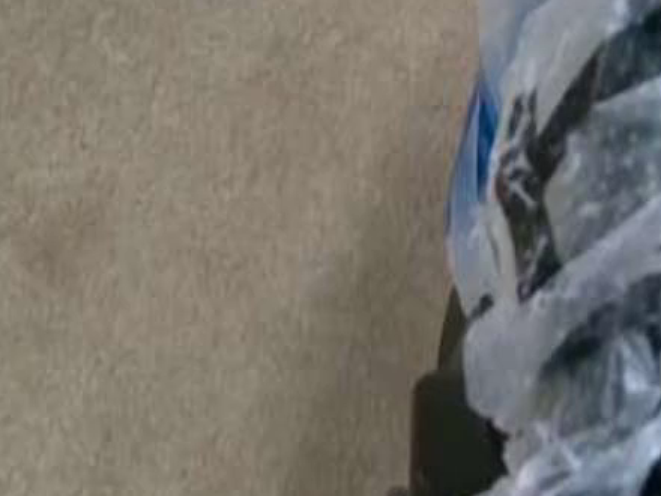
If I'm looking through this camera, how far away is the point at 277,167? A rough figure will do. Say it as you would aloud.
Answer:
Forty-two centimetres.
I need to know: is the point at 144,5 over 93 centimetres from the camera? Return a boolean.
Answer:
False
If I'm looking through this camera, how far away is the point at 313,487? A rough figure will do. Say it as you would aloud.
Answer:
Forty centimetres.
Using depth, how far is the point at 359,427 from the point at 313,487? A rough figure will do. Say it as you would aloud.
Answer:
Four centimetres.
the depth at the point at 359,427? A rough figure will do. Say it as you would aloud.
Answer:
Forty-one centimetres.
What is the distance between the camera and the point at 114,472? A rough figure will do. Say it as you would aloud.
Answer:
Thirty-seven centimetres.
